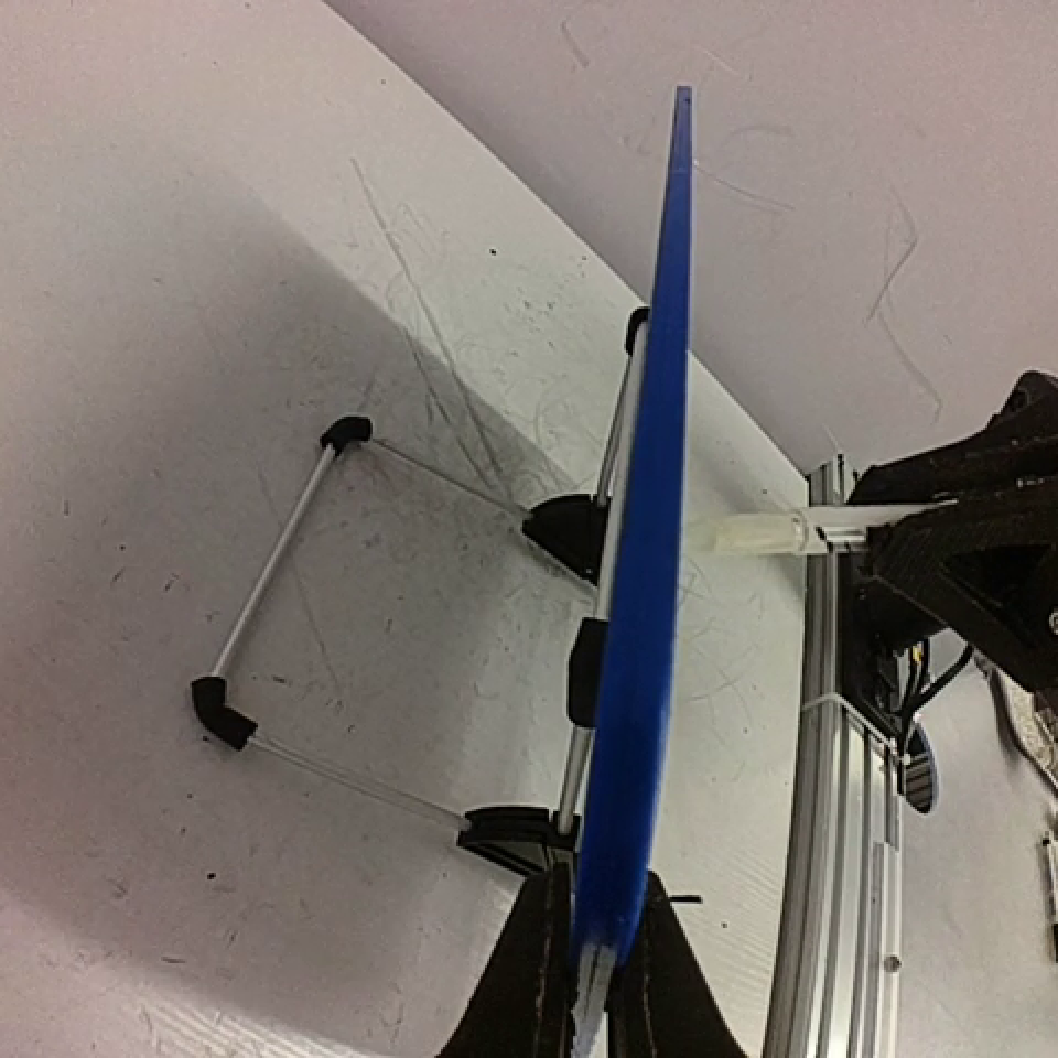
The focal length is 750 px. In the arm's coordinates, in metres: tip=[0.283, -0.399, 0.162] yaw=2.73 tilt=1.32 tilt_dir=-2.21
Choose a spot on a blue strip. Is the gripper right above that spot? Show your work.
Blue strip: at (640, 662)
Going straight down, the gripper lands at: (242, 971)
Offset right in the picture: about -0.032 m, ignoring height (the point only appears right of the landing spot because of the viewpoint)
Offset up in the picture: about 0.005 m
Picture right, in the arm's axes = (cos(yaw), sin(yaw)) = (cos(2.73), sin(2.73)) = (-0.916, 0.400)
Picture up, in the arm's axes = (-sin(yaw), cos(yaw)) = (-0.400, -0.916)
Move = offset right * picture right + offset up * picture up = -0.032 * (-0.916, 0.400) + 0.005 * (-0.400, -0.916) = (0.027, -0.017) m
New position = tip + move = (0.283, -0.399) + (0.027, -0.017) = (0.310, -0.416) m
Distance to move = sqrt(0.027^2 + (-0.017)^2) = 0.032 m
Lined up (within 0.02 m)? 0.032 >= 0.02, so no
